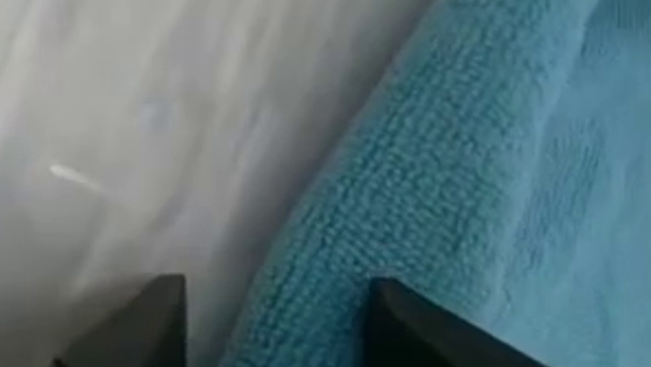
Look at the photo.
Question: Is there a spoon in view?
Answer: No, there isn't.

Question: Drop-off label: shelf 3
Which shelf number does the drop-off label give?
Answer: The label gives shelf 3.

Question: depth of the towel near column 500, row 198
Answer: Roughly 12.4 cm.

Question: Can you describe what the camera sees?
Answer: A blue, textured cloth that looks like a towel fills the right side of the view, next to a pale, slightly shiny surface on the left. Two dark gripper fingers reach in from the bottom edge. The picture is a blurry close-up.

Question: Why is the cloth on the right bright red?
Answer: The cloth on the right is blue, not red.

